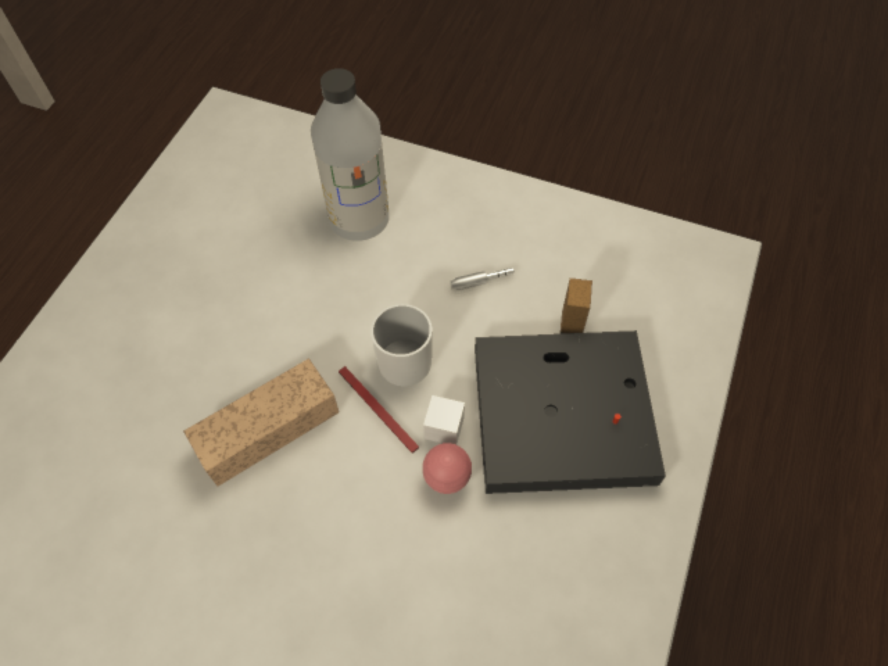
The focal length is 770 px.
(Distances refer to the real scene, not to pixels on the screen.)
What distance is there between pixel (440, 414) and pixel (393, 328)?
4 in
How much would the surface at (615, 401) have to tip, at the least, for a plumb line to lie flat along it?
90 deg
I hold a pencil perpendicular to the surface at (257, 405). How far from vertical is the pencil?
0 deg
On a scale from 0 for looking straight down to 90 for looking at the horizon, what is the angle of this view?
31 deg
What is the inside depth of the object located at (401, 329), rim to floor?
2 in
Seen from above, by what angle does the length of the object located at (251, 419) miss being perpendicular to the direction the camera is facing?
35 deg
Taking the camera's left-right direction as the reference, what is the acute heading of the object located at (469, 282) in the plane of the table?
16 deg
